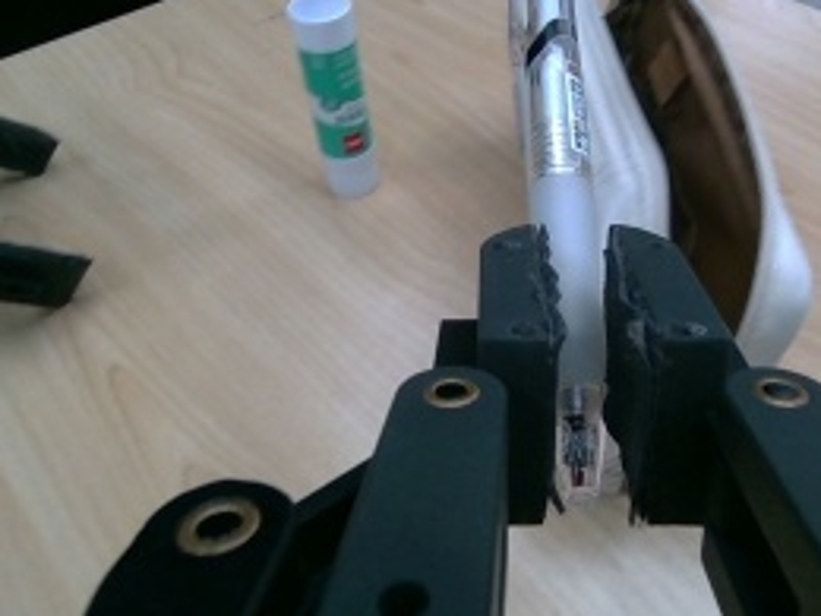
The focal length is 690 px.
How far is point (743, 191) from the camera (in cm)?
20.3
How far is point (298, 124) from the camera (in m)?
0.375
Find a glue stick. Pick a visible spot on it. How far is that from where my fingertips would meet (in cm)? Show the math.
Where the fingertips would meet: at (570, 282), depth ≈ 11.2 cm
Glue stick: at (320, 11), depth ≈ 27.4 cm
Ahead = object depth - fingertip depth = 27.4 - 11.2 = 16.2 cm
Right of the fingertips ≈ -8.7 cm
Down from the fingertips ≈ -9.9 cm
Straight-line distance = √(ahead² + right² + down²) = √(16.2² + (-8.7)² + (-9.9)²) = 20.9 cm
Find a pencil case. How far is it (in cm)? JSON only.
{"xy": [696, 197], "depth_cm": 23.9}
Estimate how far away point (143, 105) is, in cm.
38.5
